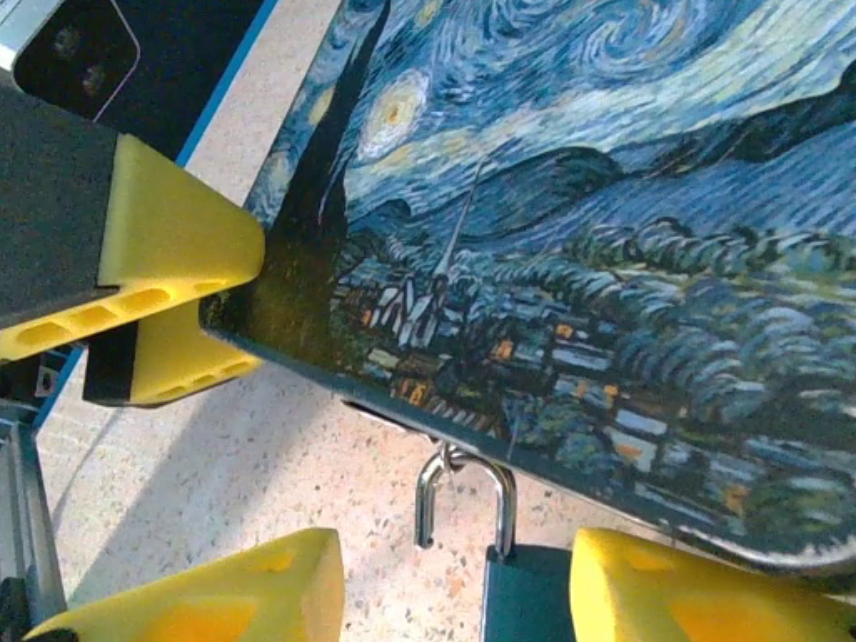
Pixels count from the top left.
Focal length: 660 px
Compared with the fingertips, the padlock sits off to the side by 15 millimetres to the right.
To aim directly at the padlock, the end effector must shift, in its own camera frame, down.
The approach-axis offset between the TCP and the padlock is 23 millimetres.
